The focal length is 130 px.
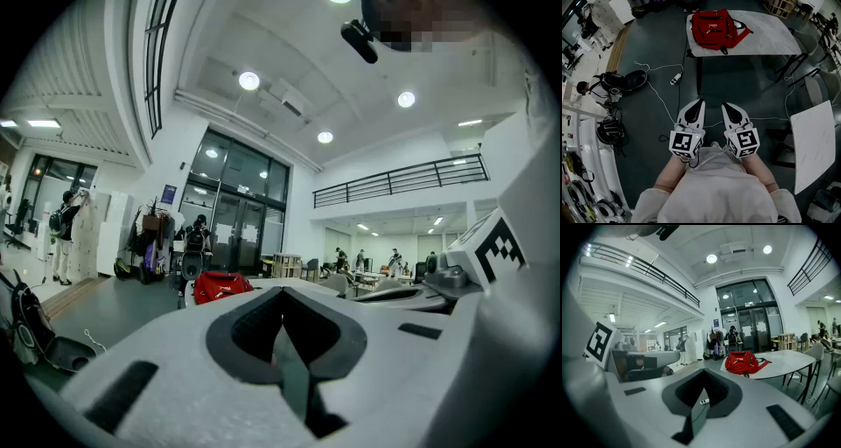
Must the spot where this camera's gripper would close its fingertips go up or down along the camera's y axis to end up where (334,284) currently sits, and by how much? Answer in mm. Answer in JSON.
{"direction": "down", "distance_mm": 702}

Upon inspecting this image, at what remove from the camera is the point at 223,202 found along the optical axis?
3579 mm

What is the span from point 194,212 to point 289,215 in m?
2.970

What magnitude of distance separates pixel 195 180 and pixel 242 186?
138.5 centimetres

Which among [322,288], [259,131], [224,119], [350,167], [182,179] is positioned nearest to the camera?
[322,288]

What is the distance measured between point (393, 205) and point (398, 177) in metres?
0.871

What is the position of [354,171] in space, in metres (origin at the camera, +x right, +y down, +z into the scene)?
(2.664, -1.871, 4.234)

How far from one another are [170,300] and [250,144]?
4.670 m

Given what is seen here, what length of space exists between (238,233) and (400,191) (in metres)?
4.907

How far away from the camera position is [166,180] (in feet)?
7.782

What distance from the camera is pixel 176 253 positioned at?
2029mm

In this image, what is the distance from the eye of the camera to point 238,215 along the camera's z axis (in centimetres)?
384.7

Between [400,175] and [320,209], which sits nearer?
[400,175]

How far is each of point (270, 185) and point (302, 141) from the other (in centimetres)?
200.4

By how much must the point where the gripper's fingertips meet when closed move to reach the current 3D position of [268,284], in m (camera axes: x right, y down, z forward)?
(-0.117, 0.479, 0.980)

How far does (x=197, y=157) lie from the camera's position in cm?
307.9

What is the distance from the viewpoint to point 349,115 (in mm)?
2910

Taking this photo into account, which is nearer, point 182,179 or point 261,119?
point 182,179

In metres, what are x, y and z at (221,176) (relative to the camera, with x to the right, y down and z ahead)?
(-1.706, -1.378, 3.533)

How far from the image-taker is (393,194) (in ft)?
10.264

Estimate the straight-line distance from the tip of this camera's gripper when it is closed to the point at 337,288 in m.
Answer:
1.644

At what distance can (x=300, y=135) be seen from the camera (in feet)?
13.364

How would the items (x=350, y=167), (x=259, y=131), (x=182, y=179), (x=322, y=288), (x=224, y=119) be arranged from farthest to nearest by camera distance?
1. (x=350, y=167)
2. (x=259, y=131)
3. (x=224, y=119)
4. (x=182, y=179)
5. (x=322, y=288)

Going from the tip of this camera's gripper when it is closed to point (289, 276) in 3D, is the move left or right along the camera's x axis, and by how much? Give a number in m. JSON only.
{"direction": "right", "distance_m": 0.197}

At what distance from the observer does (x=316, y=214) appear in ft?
17.270

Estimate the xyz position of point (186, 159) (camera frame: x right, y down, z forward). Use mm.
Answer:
(-2341, -1609, 2669)
